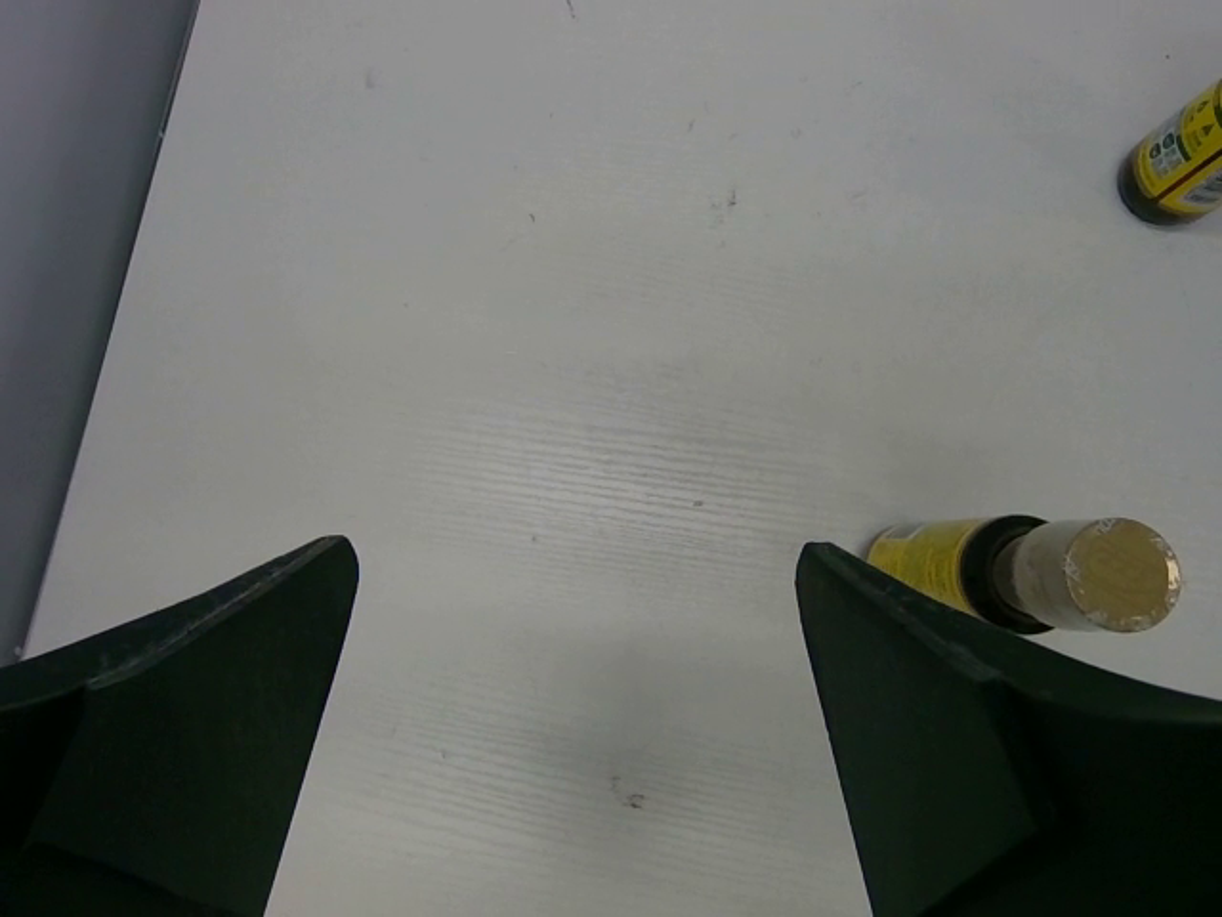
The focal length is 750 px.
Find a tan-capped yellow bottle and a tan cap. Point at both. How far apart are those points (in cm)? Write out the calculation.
Tan-capped yellow bottle: at (1028, 574), depth ≈ 19.2 cm
Tan cap: at (1089, 574), depth ≈ 17.5 cm
Gap in the image plane ≈ 0.6 cm
Depth gap = 19.2 - 17.5 = 1.7 cm
Straight-line distance = √(gap in the image plane² + depth gap²) = √(0.6² + 1.7²) = 1.8 cm
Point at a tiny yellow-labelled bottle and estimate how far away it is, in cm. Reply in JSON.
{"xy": [1169, 180], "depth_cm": 31.6}
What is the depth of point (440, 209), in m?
0.36
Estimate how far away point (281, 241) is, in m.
0.36
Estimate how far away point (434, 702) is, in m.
0.32
